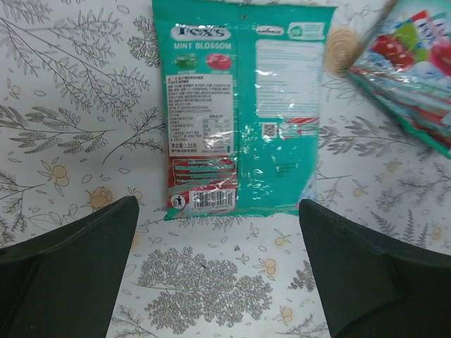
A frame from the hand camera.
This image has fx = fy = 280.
The along-axis distance from the fingertips to the teal candy bag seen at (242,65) works out to 4 inches.
